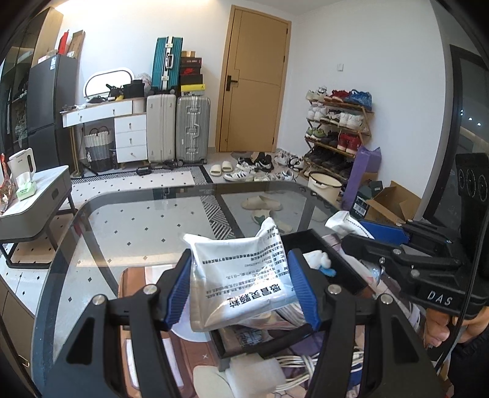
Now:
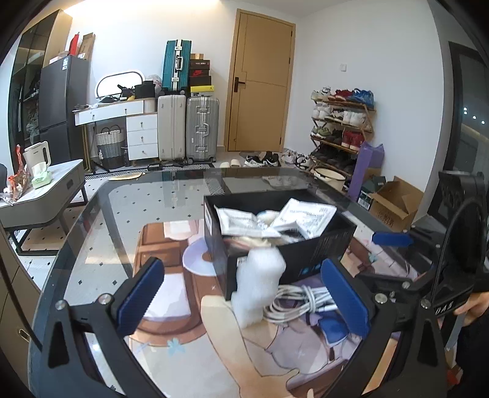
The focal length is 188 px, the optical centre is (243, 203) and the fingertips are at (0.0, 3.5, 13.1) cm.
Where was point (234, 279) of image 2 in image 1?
[228, 364]
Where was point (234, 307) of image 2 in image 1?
[228, 381]
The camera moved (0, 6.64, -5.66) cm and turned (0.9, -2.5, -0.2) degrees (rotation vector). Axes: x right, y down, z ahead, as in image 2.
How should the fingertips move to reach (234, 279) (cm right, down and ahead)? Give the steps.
In image 1: (228, 364)
Lens distortion: too large to triangulate
Depth by eye ≈ 17.2 cm
Right of the camera ≈ -0.8 cm
Down from the camera ≈ 7.4 cm
From the fingertips = (right, down, depth) − fingertips = (-0.8, 7.4, 17.2) − (0.0, 3.5, 13.1) = (-0.8, 3.9, 4.1) cm
Would the fingertips close on that exact spot? no
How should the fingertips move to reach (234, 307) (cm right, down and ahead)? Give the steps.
In image 1: (228, 381)
Lens distortion: too large to triangulate
Depth by eye ≈ 17.5 cm
Right of the camera ≈ -0.9 cm
Down from the camera ≈ 10.8 cm
From the fingertips = (right, down, depth) − fingertips = (-0.9, 10.8, 17.5) − (0.0, 3.5, 13.1) = (-0.9, 7.3, 4.4) cm
Would the fingertips close on that exact spot? no
